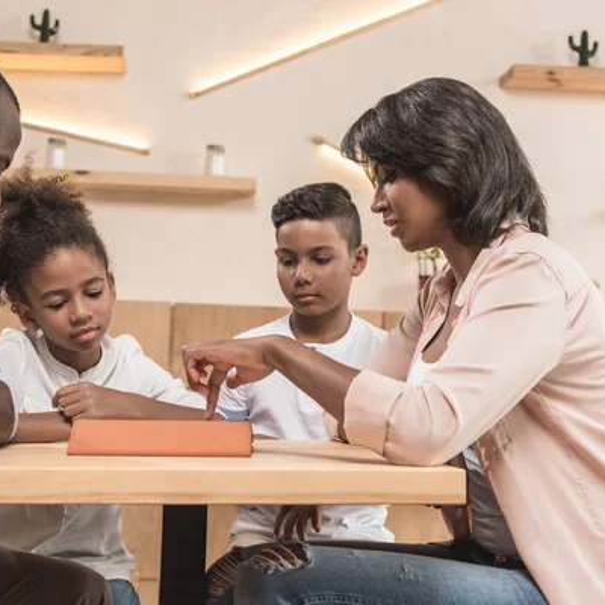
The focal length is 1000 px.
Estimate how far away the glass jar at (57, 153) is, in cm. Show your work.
Endpoints: (57, 136), (54, 169)
True size ~ 13.7 cm
Size in pixels = sqrt((57 - 54)**2 + (169 - 136)**2) = 33 px
Distance from the camera = focal length * true size / size in pixels = 1000 * 13.7 / 33 = 415.2 cm
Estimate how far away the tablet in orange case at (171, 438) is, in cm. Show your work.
Endpoints: (68, 437), (253, 439)
True size ~ 25.9 cm
Size in pixels = sqrt((253 - 68)**2 + (439 - 437)**2) = 185 px
Distance from the camera = focal length * true size / size in pixels = 1000 * 25.9 / 185 = 140.0 cm
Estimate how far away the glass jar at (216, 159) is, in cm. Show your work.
Endpoints: (215, 143), (215, 175)
True size ~ 13.6 cm
Size in pixels = 175 - 143 = 32 px
Distance from the camera = focal length * true size / size in pixels = 1000 * 13.6 / 32 = 425.0 cm
